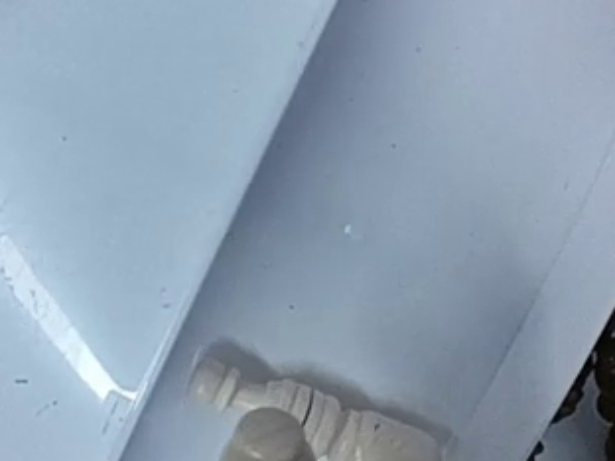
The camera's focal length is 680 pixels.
Please tell me the depth of point x=22, y=331 as seen from the camera.
15.8 centimeters

Where along the depth axis is point x=334, y=316, counting from the camera?
16.2 centimeters

How far is point x=233, y=324 from me, looking through this camera?
16.0 centimeters

If I'm looking through this camera, how far away is point x=369, y=2?
14.8 centimeters

If I'm looking through this camera, how far away is point x=69, y=276?
15.6 centimeters

What is the distance between the camera and point x=144, y=154?
15.2 centimeters

Estimate the distance that separates point x=22, y=331 and point x=612, y=132.
15.6 centimeters

Need depth of point x=612, y=132 from the camera.
15.8 centimeters

